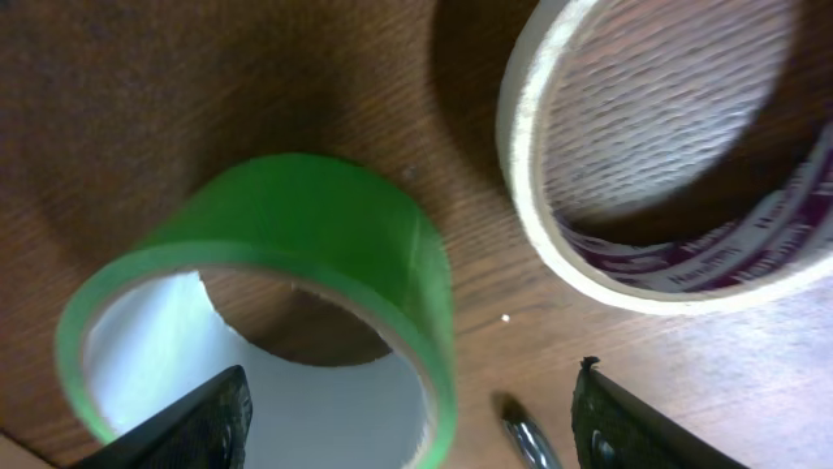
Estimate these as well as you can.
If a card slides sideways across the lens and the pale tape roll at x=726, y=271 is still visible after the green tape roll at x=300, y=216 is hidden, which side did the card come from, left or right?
Left.
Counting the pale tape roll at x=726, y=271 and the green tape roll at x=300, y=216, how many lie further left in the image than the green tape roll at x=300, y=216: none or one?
None.
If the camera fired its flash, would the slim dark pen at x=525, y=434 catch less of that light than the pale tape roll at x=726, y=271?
Yes.
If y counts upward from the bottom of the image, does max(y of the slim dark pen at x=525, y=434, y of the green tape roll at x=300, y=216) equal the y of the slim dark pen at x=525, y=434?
No.
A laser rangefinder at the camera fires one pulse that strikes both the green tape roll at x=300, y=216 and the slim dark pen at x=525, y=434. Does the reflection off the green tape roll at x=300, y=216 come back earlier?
Yes.
